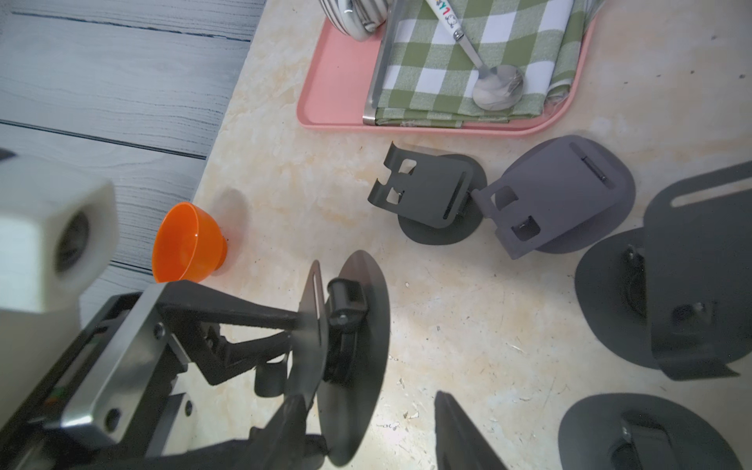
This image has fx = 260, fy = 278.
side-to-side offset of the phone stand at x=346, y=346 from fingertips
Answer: Left by 1.1 centimeters
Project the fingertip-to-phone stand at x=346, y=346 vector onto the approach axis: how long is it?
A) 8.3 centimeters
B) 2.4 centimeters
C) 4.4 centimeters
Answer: B) 2.4 centimeters
